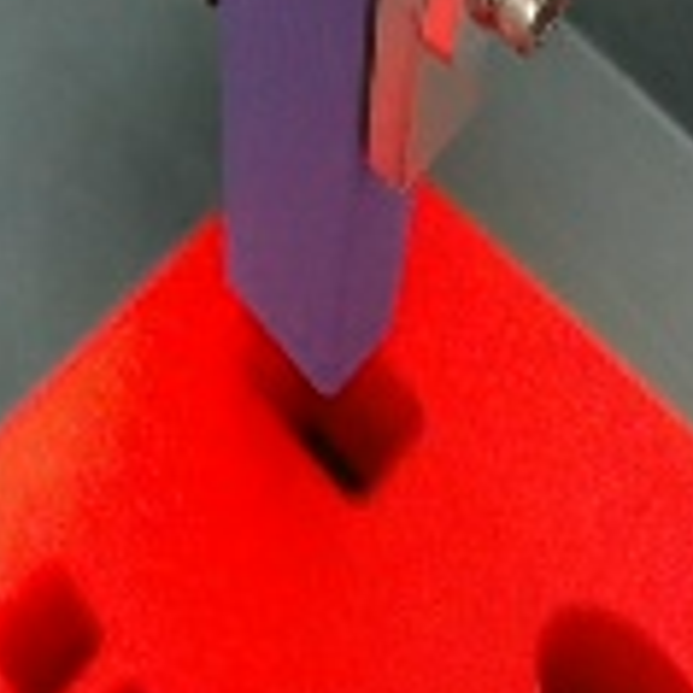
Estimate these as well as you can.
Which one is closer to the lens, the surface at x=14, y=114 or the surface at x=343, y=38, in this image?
the surface at x=343, y=38
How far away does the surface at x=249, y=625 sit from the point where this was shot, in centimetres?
18.4 centimetres
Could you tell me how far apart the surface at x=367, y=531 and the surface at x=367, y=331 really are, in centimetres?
3.1 centimetres
